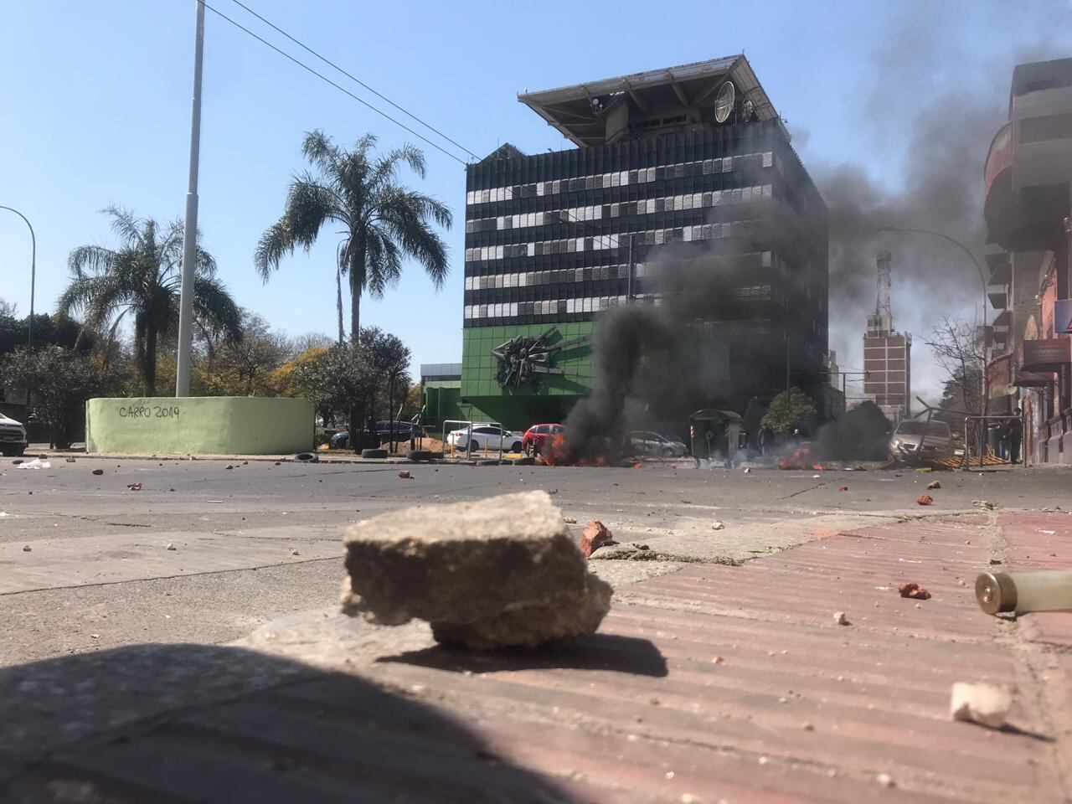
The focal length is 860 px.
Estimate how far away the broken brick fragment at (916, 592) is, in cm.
335.4
